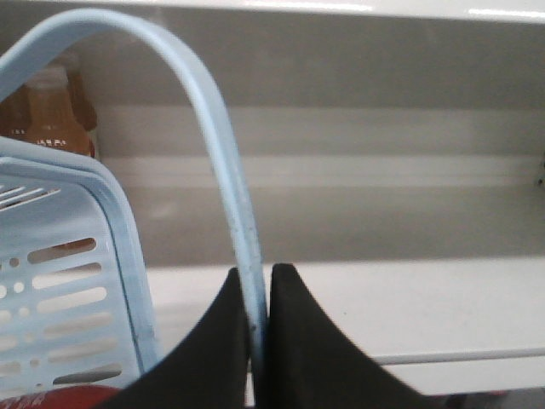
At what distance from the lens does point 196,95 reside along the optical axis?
0.096 m

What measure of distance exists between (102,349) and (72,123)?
24.2 centimetres

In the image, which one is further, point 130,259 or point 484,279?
point 484,279

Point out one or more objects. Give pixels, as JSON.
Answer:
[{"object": "pale blue basket", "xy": [68, 282]}]

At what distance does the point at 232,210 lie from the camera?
0.330ft

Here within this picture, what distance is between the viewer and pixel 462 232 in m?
0.569

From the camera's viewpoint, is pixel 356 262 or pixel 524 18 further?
pixel 356 262

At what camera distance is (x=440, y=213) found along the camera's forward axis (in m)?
0.614

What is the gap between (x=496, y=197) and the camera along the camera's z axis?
2.211 ft

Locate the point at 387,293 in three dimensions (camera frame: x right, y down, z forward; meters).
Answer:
(0.133, 0.112, 0.440)

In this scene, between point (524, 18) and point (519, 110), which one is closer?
point (524, 18)

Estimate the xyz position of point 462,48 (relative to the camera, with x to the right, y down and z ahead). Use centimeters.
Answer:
(28.0, -19.3, 58.0)

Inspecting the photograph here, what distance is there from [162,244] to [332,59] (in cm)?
32.9

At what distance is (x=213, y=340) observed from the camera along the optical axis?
0.253 feet

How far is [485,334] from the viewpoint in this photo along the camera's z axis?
39.6 centimetres

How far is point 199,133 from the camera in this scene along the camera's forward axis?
1.898ft

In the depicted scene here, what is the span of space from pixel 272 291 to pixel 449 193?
64.9 cm

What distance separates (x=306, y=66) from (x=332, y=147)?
0.155 m
